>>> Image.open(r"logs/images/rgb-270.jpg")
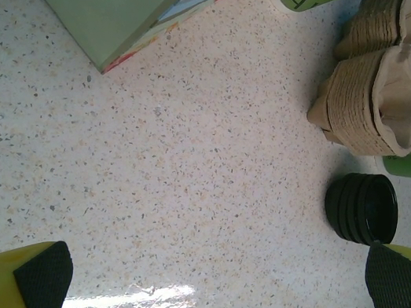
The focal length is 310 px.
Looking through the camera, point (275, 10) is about 35.8cm away.
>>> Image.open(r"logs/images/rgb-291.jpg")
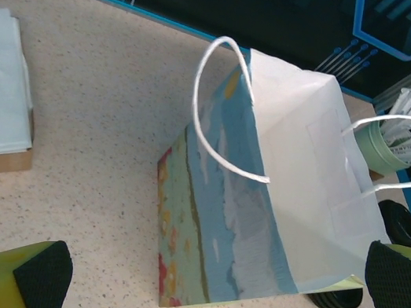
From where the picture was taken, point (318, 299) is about 48.3cm away.
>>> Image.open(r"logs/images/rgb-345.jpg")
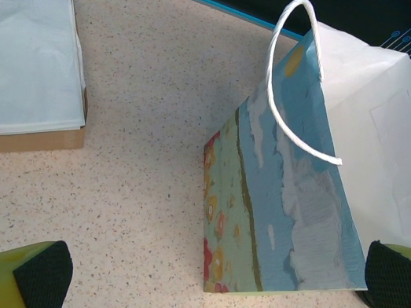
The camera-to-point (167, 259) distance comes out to 39.5cm.
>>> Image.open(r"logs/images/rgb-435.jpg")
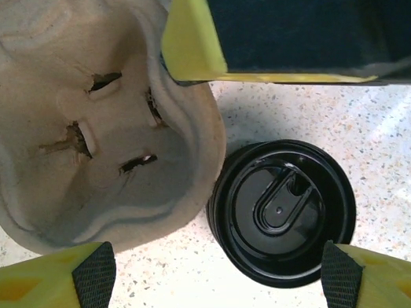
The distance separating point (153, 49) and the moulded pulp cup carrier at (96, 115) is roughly 6.3cm.
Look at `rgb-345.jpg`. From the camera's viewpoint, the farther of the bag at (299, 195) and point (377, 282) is the bag at (299, 195).
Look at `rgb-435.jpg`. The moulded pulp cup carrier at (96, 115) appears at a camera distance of 16.4cm.
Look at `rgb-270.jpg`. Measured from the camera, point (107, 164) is 25.7cm away.
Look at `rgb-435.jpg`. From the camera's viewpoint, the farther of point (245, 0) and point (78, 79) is point (78, 79).
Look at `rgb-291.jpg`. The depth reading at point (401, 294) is 7.6cm.
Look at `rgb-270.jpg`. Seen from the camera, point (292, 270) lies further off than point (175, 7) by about 22.6cm.
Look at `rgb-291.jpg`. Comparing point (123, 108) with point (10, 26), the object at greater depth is point (123, 108).
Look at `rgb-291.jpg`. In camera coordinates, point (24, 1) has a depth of 50.4cm.
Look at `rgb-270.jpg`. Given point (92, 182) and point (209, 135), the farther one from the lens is point (209, 135).
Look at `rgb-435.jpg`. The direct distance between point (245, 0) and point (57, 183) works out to 12.8cm.
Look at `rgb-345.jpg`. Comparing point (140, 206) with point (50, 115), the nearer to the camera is point (50, 115).
